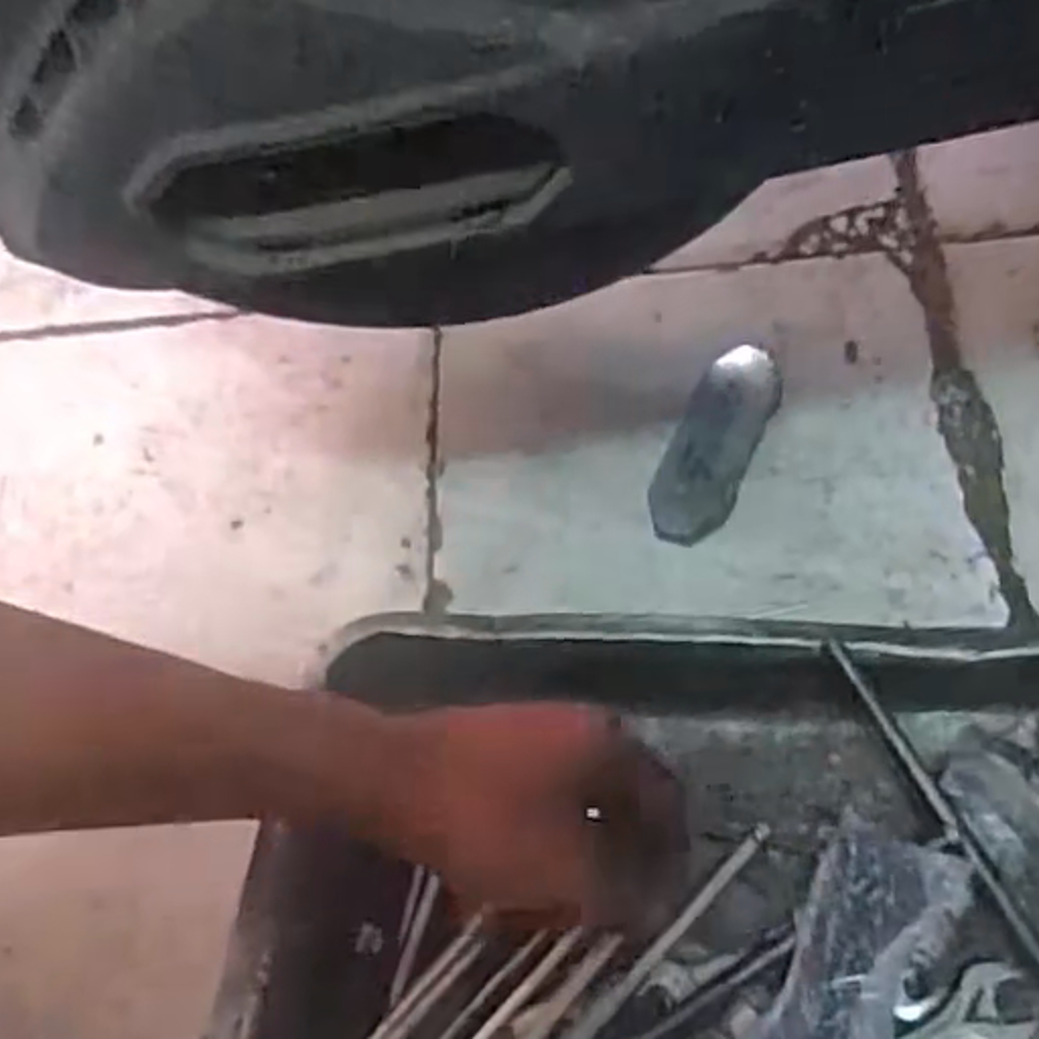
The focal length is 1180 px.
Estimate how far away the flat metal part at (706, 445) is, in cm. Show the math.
Edges: (756, 345), (668, 542)
Real size ~ 12.1 cm
Size in the image = sqrt((756 - 668)**2 + (542 - 345)**2) = 216 px
Depth = focal length * real size / size in the image = 1180 * 12.1 / 216 = 66.1 cm
